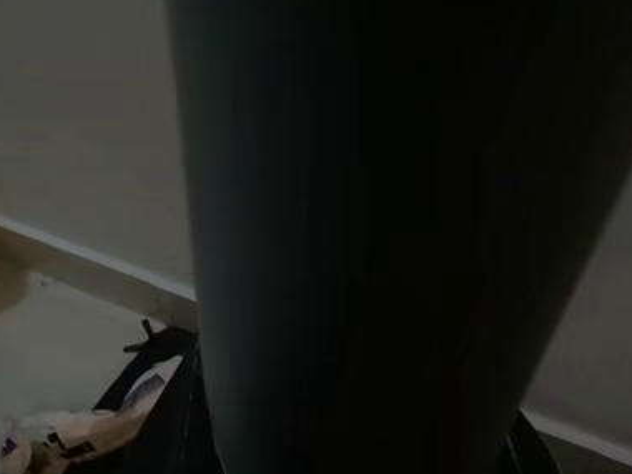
* **range to the spot at pixel (305,230) (inches):** 1.7
* **distance from camera to the spot at pixel (581,153) (inches):** 1.6
* **which nearer the spot at pixel (361,10) vs the spot at pixel (143,280):** spot at pixel (361,10)
* **depth reading for the spot at pixel (40,365) (inches):** 33.9
* **estimated 3D distance, the spot at pixel (305,230) to the spot at pixel (143,280) (inches):** 32.7
* **the spot at pixel (333,160) depth from viewpoint (inches):** 1.6
